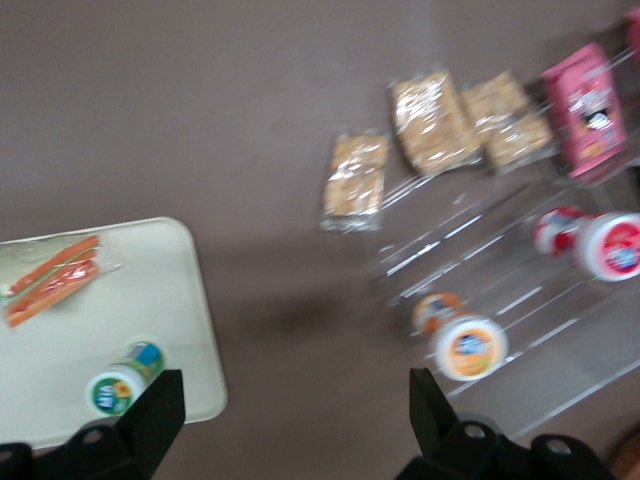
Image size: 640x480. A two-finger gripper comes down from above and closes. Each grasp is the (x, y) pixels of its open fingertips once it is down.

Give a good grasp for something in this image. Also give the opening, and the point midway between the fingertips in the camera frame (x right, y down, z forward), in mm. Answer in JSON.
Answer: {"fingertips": [[319, 172], [388, 184]], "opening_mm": 80, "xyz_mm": [34, -71, 443]}

